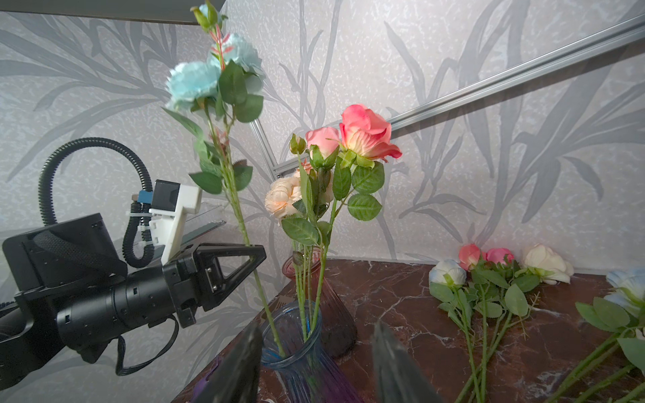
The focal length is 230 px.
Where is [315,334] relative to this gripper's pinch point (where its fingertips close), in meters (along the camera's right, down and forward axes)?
(0.004, 0.104, 0.191)

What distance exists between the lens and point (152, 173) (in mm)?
672

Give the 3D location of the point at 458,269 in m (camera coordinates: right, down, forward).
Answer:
(0.331, 0.142, 0.520)

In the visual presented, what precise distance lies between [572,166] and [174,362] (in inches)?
41.30

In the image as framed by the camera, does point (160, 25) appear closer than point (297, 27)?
No

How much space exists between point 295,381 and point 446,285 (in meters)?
0.394

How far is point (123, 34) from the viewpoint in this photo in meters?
0.658

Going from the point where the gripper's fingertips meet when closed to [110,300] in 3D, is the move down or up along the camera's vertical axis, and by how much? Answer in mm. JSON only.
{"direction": "down", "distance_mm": 42}

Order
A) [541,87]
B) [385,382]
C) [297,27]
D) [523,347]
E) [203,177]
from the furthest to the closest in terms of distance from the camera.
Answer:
1. [297,27]
2. [541,87]
3. [523,347]
4. [203,177]
5. [385,382]

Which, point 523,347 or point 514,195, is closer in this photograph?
point 523,347

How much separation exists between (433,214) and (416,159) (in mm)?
154

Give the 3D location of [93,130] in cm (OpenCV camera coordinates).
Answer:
(-57.5, -17.8, 59.2)

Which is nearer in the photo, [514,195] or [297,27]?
[514,195]

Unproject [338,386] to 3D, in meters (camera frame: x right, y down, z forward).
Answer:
(0.036, 0.252, 0.332)

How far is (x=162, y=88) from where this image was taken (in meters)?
0.710

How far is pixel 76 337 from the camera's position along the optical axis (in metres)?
0.221

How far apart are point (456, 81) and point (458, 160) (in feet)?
0.537

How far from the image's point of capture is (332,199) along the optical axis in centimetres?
29.0

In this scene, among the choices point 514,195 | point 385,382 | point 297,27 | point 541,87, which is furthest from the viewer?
point 297,27

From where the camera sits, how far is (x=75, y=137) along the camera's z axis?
56.8 centimetres

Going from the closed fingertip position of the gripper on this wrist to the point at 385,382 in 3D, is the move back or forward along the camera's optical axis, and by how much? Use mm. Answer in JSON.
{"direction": "back", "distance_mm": 17}

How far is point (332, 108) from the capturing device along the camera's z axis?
69.3 centimetres

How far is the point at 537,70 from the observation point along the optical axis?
38.7 centimetres

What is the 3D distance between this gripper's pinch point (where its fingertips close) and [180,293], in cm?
19.4

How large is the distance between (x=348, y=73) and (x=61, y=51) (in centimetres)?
72.6

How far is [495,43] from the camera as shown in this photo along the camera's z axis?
16.75 inches

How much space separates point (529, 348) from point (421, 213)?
1.128 feet
